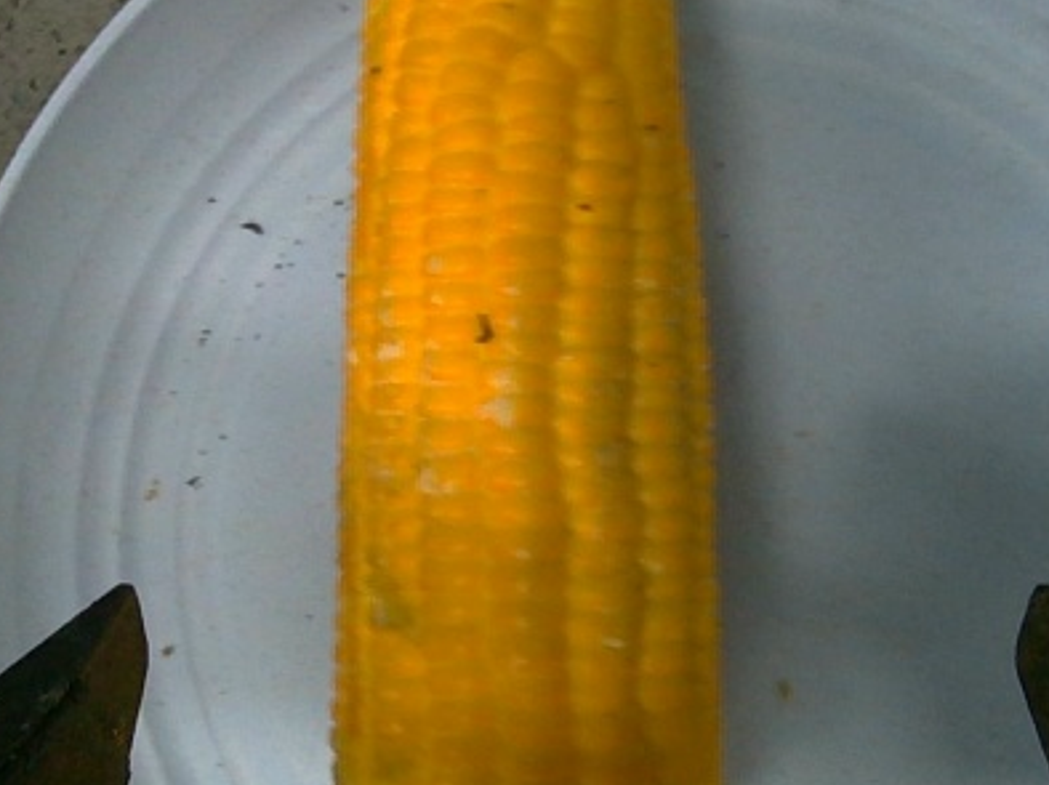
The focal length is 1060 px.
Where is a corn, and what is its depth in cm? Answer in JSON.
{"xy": [523, 709], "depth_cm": 11.6}
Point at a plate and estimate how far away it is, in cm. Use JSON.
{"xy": [1002, 49], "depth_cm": 15.0}
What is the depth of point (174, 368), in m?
0.175
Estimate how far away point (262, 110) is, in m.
0.168
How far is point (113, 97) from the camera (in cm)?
15.9
